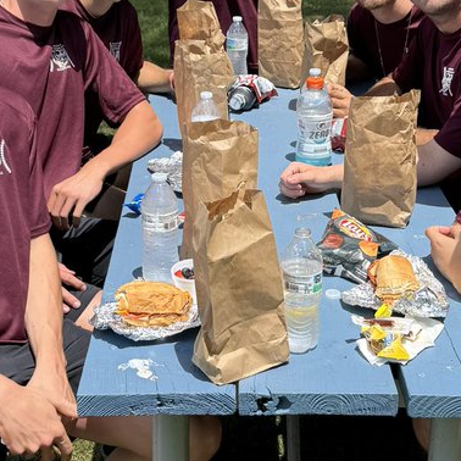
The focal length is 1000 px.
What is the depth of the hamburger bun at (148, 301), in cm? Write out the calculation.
Edges: (115, 301), (191, 308)
Physical size ≈ 17.2 cm
Size in the image = sqrt((191 - 115)^2 + (308 - 301)^2) = 76 px
Depth = focal length * physical size / size in the image = 1000 * 17.2 / 76 = 226.3 cm
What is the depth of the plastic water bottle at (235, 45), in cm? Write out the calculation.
Edges: (237, 15), (237, 76)
Physical size ≈ 26.8 cm
Size in the image = 76 - 15 = 61 px
Depth = focal length * physical size / size in the image = 1000 * 26.8 / 61 = 439.3 cm
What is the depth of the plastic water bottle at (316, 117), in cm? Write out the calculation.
Edges: (314, 67), (314, 166)
Physical size ≈ 31.9 cm
Size in the image = 166 - 67 = 99 px
Depth = focal length * physical size / size in the image = 1000 * 31.9 / 99 = 322.2 cm
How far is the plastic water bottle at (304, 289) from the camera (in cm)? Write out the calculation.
Edges: (299, 224), (307, 353)
Physical size ≈ 27.5 cm
Size in the image = sqrt((307 - 299)^2 + (353 - 224)^2) = 129 px
Depth = focal length * physical size / size in the image = 1000 * 27.5 / 129 = 213.2 cm
